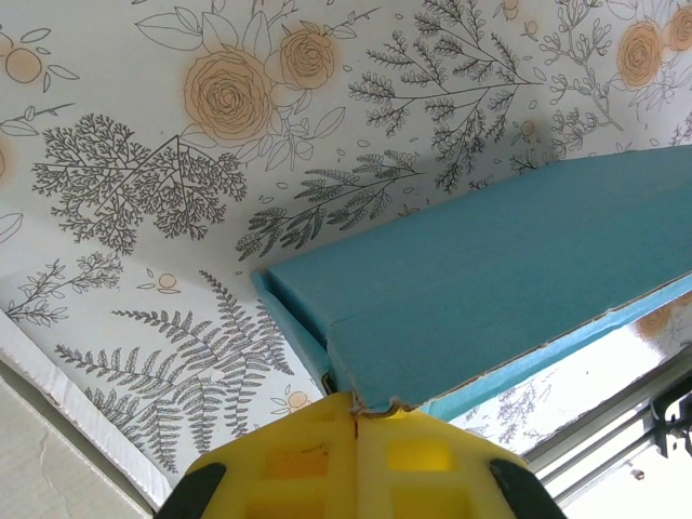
Estimate depth: point column 353, row 330.
Answer:
103 mm
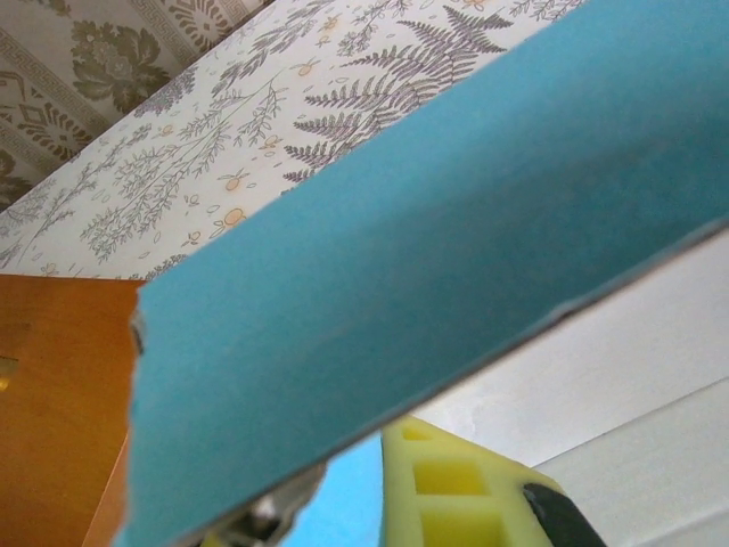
Estimate depth: point column 461, row 451.
Answer:
73 mm
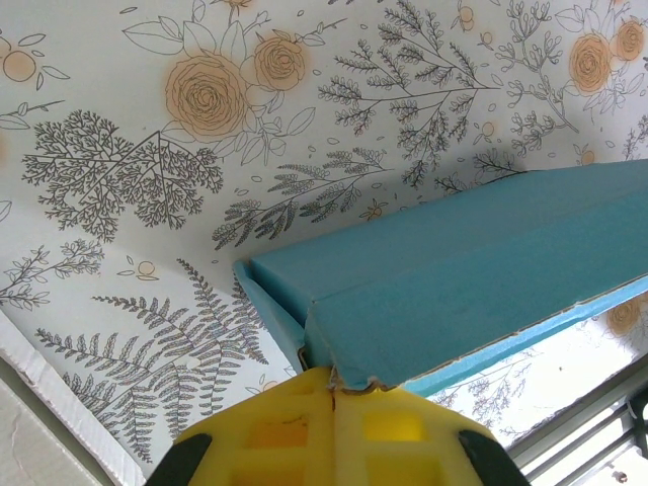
Estimate depth: point column 336, row 146.
Answer:
222 mm
